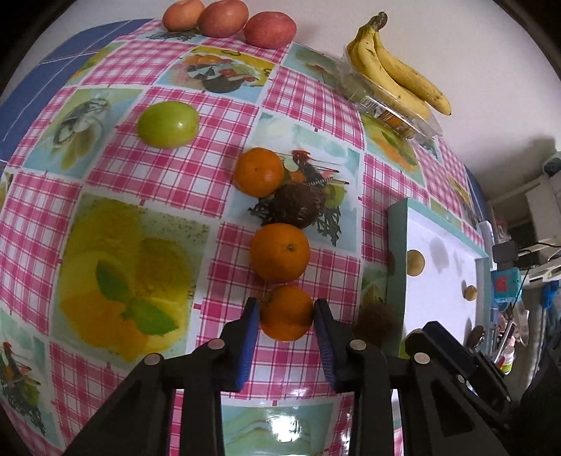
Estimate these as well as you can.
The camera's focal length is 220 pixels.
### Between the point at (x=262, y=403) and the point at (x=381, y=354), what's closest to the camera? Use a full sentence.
Weighing the point at (x=262, y=403) against the point at (x=381, y=354) for camera distance, the nearer is the point at (x=381, y=354).

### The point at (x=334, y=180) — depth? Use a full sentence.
The camera is separated from the point at (x=334, y=180) by 193 millimeters.

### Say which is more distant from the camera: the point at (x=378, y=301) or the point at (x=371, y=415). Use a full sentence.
Of the point at (x=378, y=301) and the point at (x=371, y=415), the one farther from the camera is the point at (x=378, y=301).

